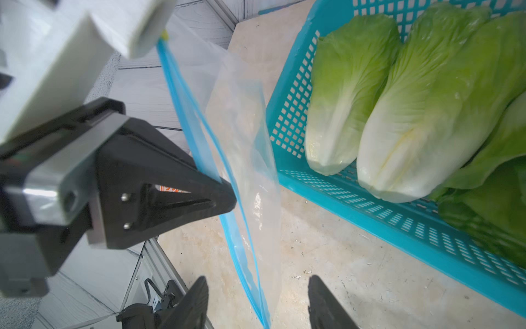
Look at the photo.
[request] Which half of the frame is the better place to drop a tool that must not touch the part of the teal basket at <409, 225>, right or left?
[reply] left
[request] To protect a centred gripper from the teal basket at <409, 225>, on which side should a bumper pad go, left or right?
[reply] right
